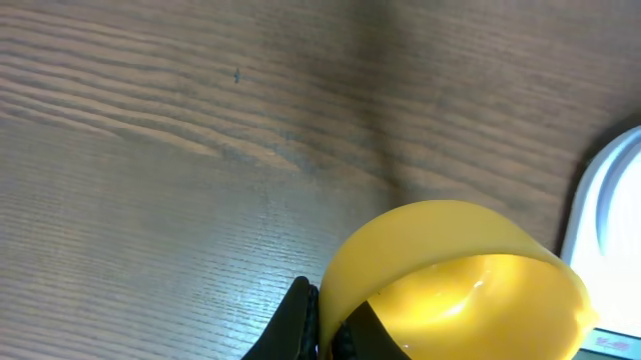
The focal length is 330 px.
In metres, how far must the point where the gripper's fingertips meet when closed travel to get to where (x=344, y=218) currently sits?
0.15

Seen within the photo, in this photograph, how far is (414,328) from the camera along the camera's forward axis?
0.11 metres

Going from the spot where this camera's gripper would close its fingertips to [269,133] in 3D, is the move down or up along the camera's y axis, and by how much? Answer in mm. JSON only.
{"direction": "up", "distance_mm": 69}

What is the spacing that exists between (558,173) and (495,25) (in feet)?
0.40

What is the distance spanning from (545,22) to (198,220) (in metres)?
0.30

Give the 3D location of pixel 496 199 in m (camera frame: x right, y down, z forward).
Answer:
(0.131, 0.014, 0.244)

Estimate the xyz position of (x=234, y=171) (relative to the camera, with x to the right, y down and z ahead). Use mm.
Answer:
(-65, -7, 238)

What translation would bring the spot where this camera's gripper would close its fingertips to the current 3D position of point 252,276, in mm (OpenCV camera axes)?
(-50, 36, 143)

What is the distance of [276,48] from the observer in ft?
0.79

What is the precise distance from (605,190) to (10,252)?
421mm

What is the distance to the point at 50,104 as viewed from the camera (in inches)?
9.26

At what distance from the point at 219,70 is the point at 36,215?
17.0 centimetres

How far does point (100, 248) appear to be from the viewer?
0.771 feet

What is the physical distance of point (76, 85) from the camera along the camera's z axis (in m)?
0.24

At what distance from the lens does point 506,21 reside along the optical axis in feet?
0.81

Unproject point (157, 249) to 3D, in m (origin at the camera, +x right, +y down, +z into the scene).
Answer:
(-0.121, 0.050, 0.236)

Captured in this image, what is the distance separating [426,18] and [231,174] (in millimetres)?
187

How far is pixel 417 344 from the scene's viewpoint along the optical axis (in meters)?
0.11

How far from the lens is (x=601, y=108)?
0.25 m

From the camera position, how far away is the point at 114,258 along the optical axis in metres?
0.23

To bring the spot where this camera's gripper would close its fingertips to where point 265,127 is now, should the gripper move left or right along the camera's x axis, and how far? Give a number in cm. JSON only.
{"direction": "left", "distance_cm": 4.1}

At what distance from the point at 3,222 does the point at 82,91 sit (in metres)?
0.11
